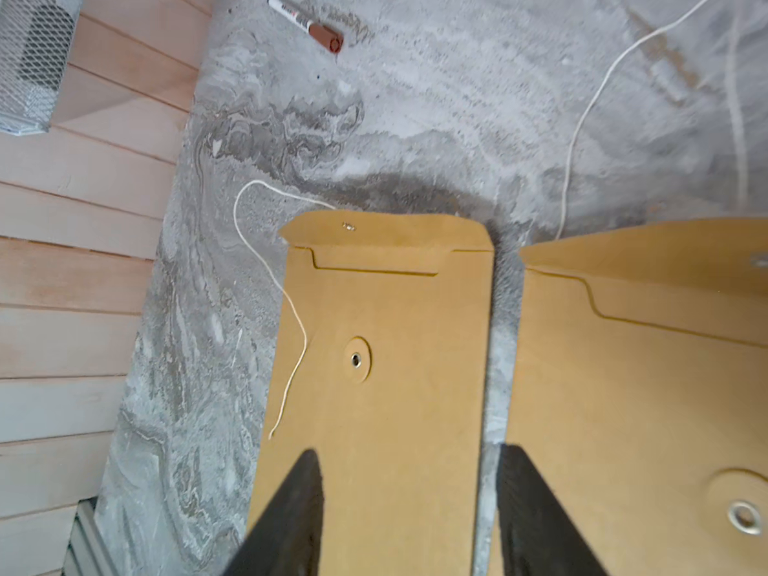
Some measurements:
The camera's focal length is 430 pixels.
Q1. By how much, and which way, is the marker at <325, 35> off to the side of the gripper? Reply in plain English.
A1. The arm's lateral step to align the jaws with the marker at <325, 35> is 7.4 centimeters left.

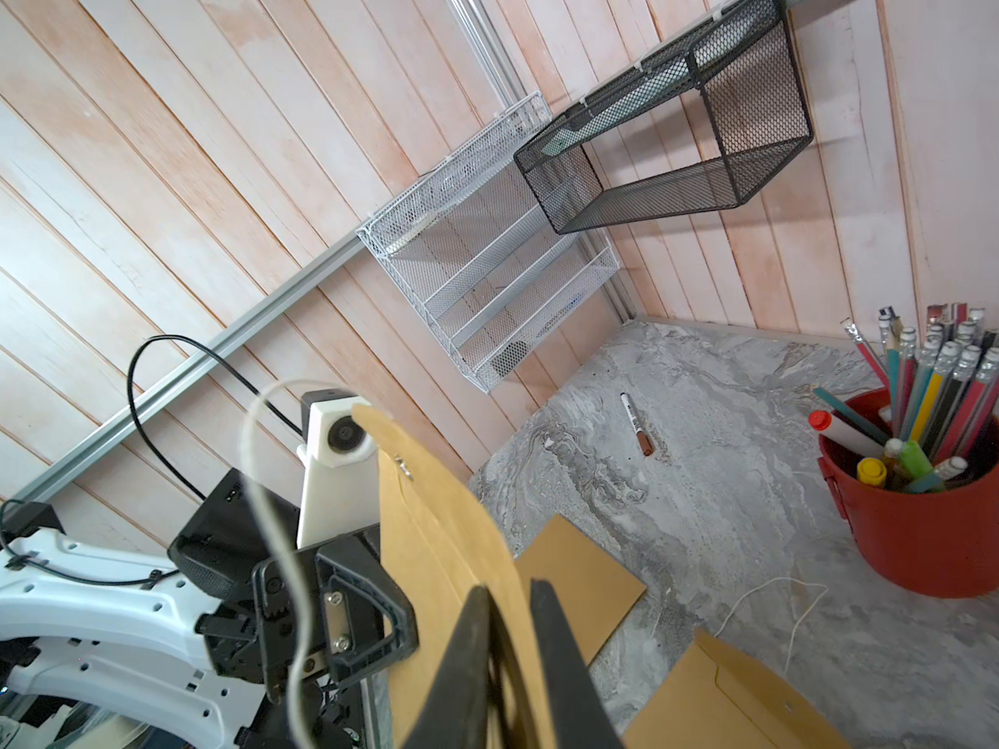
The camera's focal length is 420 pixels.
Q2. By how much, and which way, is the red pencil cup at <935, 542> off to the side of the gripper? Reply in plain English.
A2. The arm's lateral step to align the jaws with the red pencil cup at <935, 542> is 28.3 centimeters right.

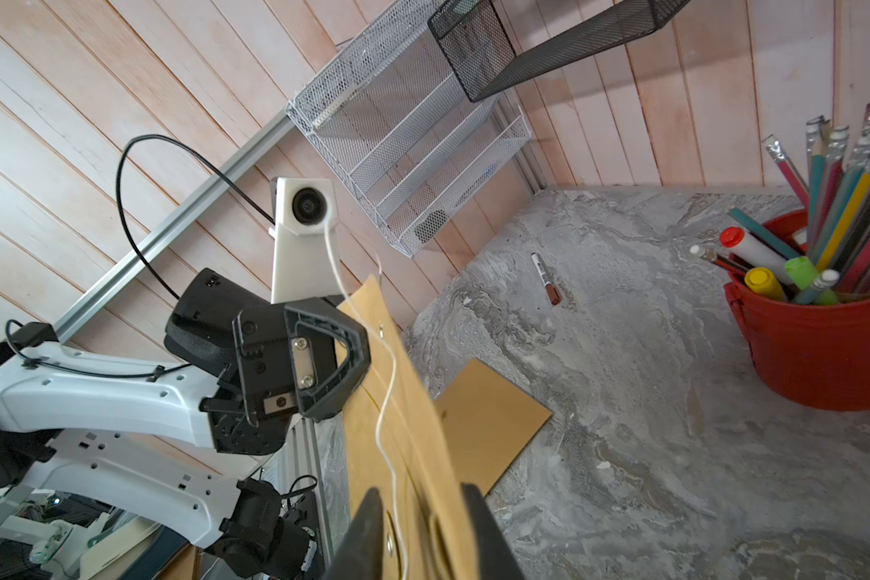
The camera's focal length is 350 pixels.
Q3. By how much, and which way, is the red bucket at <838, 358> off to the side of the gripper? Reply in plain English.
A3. The arm's lateral step to align the jaws with the red bucket at <838, 358> is 28.6 centimeters right.

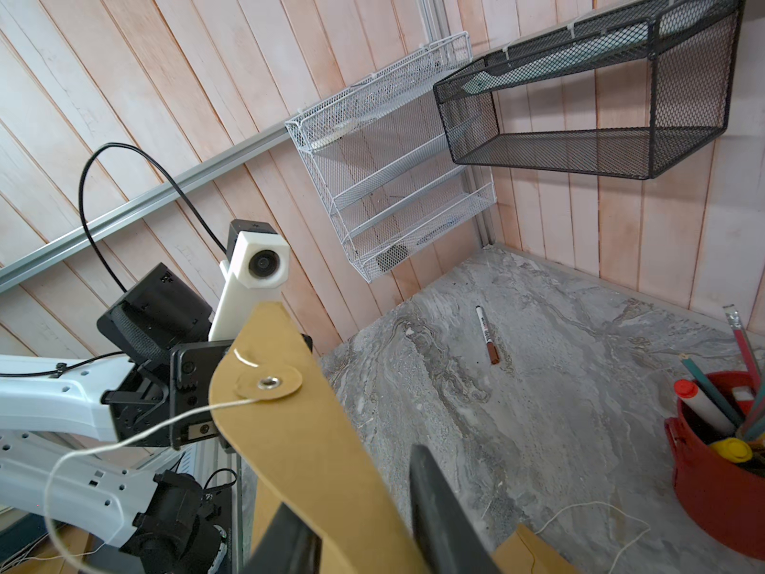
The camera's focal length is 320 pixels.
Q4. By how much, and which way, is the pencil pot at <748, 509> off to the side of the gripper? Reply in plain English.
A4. The arm's lateral step to align the jaws with the pencil pot at <748, 509> is 29.8 centimeters right.

